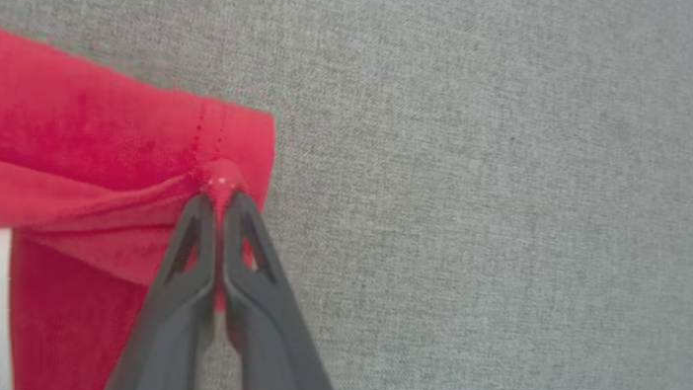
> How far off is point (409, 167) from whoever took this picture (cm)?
16.0 centimeters.
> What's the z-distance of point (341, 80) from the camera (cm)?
Roughly 15.0 centimeters.
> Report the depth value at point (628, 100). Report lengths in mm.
It's about 210 millimeters away.
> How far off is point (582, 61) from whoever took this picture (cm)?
19.9 centimeters, roughly.
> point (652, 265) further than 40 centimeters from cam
no
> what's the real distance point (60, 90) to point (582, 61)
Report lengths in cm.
Straight line: 18.1 centimeters.
